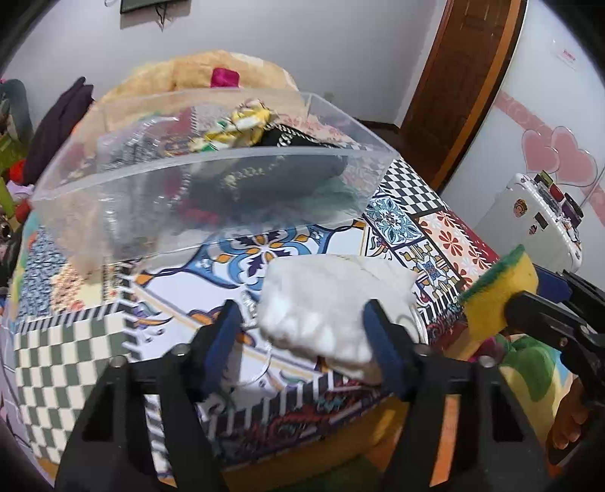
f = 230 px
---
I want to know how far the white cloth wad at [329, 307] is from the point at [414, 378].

roughly 2.4 inches

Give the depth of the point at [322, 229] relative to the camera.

roughly 7.7 inches

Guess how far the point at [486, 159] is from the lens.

roughly 33.2 inches

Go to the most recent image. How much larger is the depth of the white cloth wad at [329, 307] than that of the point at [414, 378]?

roughly 2.1 inches

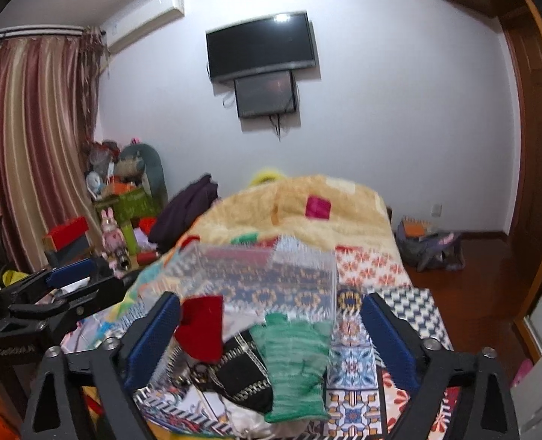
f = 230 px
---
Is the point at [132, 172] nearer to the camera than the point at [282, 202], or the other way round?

the point at [282, 202]

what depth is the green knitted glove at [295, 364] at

roughly 6.9 inches

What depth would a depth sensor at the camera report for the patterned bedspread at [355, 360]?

roughly 9.5 inches

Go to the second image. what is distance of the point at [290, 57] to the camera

roughly 48.2 inches

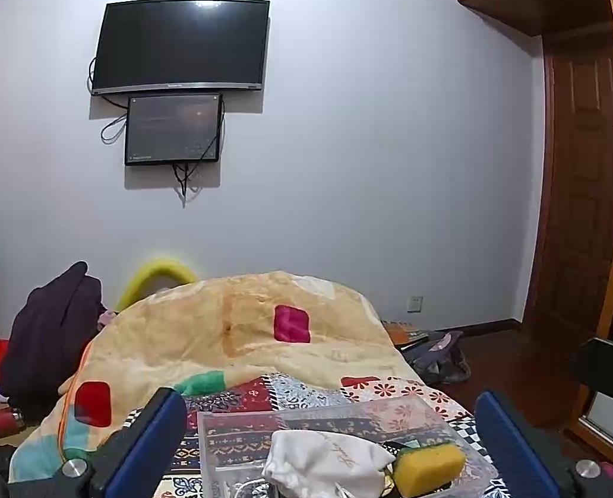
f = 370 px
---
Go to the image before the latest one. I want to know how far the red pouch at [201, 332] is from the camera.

roughly 8.6 inches

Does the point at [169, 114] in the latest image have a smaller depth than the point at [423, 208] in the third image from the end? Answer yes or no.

no

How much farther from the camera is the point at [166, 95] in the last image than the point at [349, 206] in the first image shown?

44.1 inches

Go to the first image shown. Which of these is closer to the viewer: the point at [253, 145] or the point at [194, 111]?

the point at [253, 145]

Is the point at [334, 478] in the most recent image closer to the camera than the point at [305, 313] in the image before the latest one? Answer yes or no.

yes

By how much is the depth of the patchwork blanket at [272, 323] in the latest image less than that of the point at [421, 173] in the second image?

23.4 inches

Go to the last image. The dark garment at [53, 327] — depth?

roughly 26.8 inches

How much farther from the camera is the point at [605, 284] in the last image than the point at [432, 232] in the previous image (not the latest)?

11.2 inches

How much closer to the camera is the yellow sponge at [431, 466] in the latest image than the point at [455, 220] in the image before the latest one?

46.3 inches

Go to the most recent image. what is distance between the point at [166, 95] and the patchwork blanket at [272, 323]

roughly 42.2 inches

